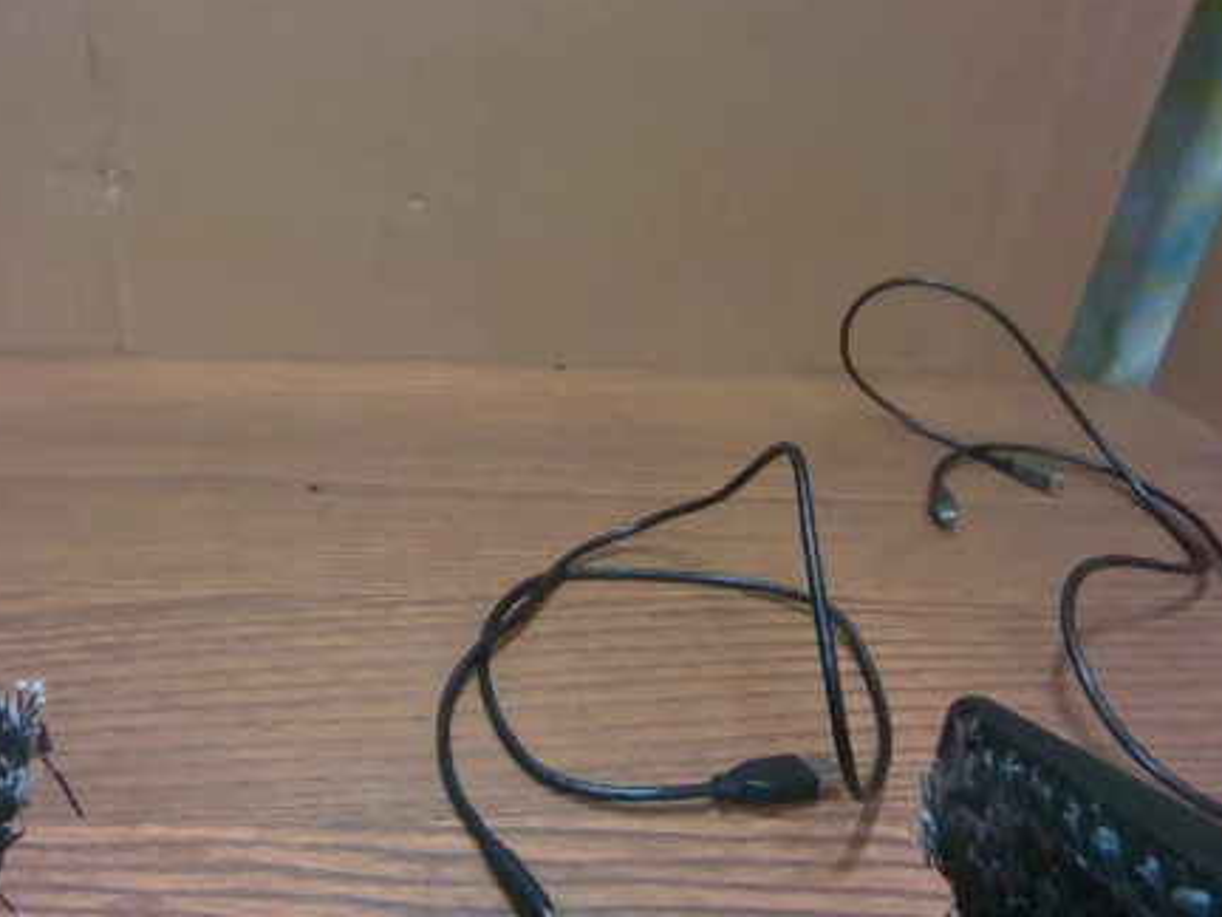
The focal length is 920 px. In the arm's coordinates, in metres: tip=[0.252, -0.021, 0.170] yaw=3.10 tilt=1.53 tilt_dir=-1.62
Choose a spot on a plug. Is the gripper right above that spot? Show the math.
Plug: pixel (770, 779)
Spot straight below the gripper: below the picture
Gap right in the picture ≈ 0.105 m
Gap up in the picture ≈ 0.151 m
Picture right, in the arm's axes = (cos(yaw), sin(yaw)) = (cos(3.10), sin(3.10)) = (-0.999, 0.042)
Picture up, in the arm's axes = (-sin(yaw), cos(yaw)) = (-0.042, -0.999)
Move = gap right × picture right + gap up × picture up = 0.105 × (-0.999, 0.042) + 0.151 × (-0.042, -0.999) = (-0.111, -0.146) m
New position = tip + move = (0.252, -0.021) + (-0.111, -0.146) = (0.141, -0.167) m
Distance to move = √((-0.111)² + (-0.146)²) = 0.183 m
Lined up (within 0.02 m)? 0.183 ≥ 0.02, so no
